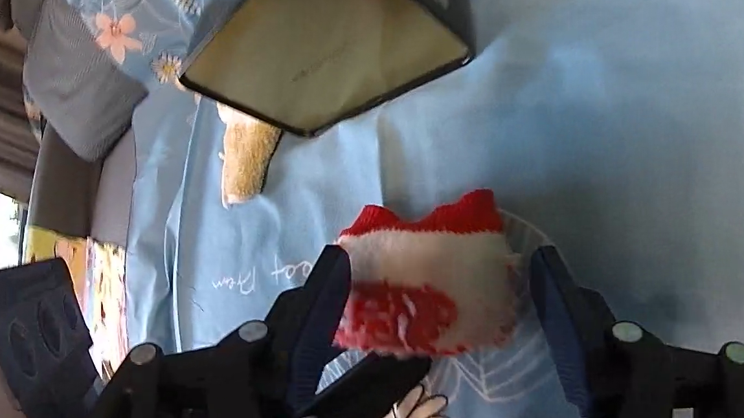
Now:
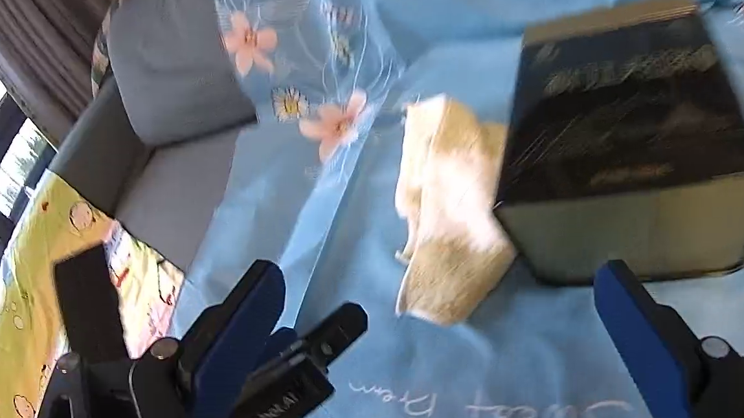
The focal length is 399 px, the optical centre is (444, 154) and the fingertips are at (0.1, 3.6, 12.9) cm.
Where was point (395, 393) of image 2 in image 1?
[235, 279]
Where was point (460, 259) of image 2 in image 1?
[240, 137]
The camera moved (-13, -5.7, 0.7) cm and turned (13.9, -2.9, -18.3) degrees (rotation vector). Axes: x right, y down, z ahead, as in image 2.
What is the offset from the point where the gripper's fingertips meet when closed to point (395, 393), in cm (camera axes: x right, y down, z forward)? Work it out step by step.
In image 1: (235, 279)
Lens distortion: too large to triangulate
Estimated depth ≈ 21.4 cm
Right of the camera ≈ -3.0 cm
Down from the camera ≈ 14.9 cm
Offset = (right, down, depth) − fingertips = (-3.0, 14.9, 21.4) − (0.1, 3.6, 12.9) = (-3.1, 11.3, 8.5) cm
If I closed now, would that point be between the fingertips? no
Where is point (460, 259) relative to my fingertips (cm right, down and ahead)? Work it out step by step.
In image 1: (240, 137)
Lens distortion: too large to triangulate
Estimated depth ≈ 23.6 cm
Right of the camera ≈ 1.0 cm
Down from the camera ≈ 6.4 cm
Offset = (right, down, depth) − fingertips = (1.0, 6.4, 23.6) − (0.1, 3.6, 12.9) = (0.9, 2.8, 10.7) cm
If I closed now, would that point be between the fingertips? no
